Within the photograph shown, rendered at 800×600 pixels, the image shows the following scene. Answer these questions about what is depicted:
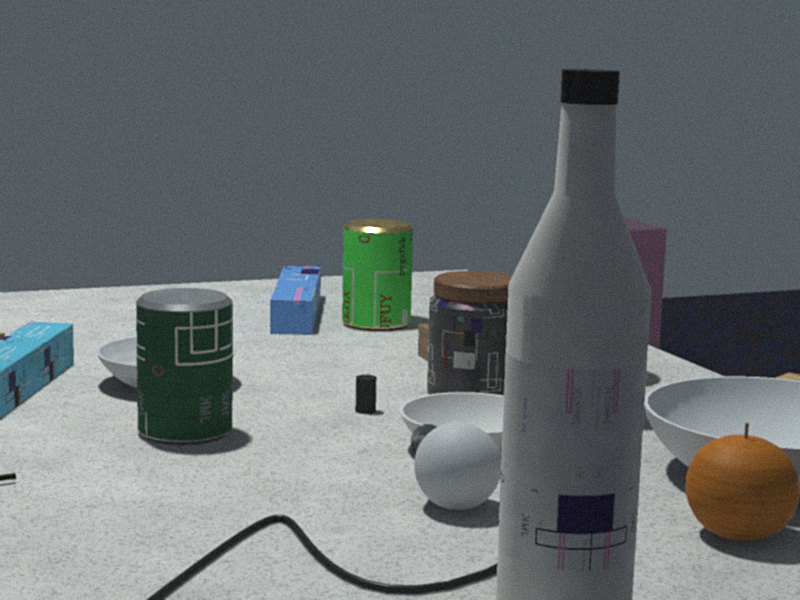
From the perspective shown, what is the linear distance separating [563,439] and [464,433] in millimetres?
203

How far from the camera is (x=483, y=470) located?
919 mm

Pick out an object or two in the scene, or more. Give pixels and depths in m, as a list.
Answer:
- box [295,300]: 1.440 m
- can [377,274]: 1.456 m

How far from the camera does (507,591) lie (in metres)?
0.77

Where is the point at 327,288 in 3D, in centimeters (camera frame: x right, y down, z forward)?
(-8.8, -1.4, 169.6)

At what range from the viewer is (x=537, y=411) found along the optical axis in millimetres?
732

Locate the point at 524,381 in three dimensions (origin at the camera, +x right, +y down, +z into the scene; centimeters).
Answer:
(6.6, 4.3, 73.6)

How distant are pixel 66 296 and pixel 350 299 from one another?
1.178ft

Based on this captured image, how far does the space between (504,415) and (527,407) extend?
0.089 feet

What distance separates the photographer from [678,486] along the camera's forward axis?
100.4cm

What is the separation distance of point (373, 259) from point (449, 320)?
0.962 feet

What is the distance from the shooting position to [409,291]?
1484 millimetres

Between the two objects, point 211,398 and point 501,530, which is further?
point 211,398

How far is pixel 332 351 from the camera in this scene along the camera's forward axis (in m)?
1.38

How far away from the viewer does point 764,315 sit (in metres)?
6.20

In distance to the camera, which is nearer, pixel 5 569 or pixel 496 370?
pixel 5 569

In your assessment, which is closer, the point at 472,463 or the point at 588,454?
the point at 588,454

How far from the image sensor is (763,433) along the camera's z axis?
3.579 ft
